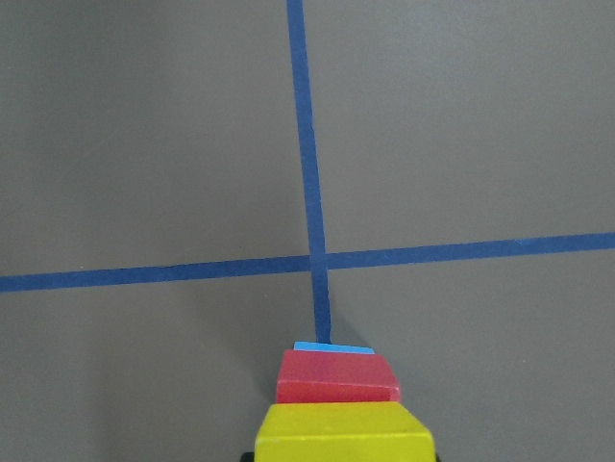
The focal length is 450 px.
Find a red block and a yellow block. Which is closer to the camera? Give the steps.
Red block: pixel (312, 375), depth ≈ 19.5 cm
Yellow block: pixel (319, 432), depth ≈ 14.9 cm
Compare the depths: 14.9 < 19.5
Closer: yellow block
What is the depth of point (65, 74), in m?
0.281
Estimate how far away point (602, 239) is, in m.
0.270
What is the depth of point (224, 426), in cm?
27.8
